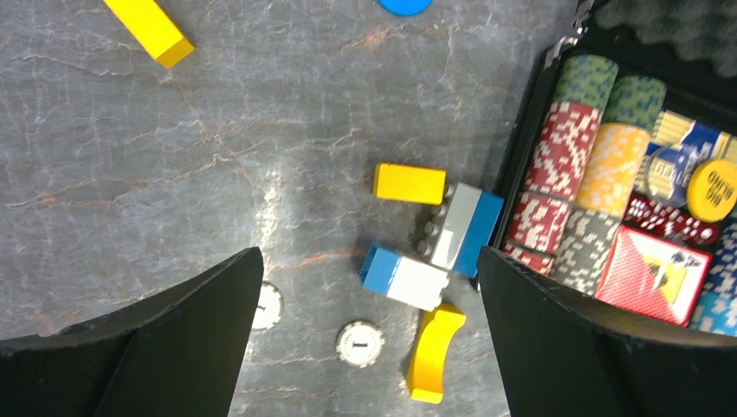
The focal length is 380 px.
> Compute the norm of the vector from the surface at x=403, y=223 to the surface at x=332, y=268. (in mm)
68 mm
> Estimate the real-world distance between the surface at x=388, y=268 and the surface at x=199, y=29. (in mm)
224 mm
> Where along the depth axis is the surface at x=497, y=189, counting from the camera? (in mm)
307 mm
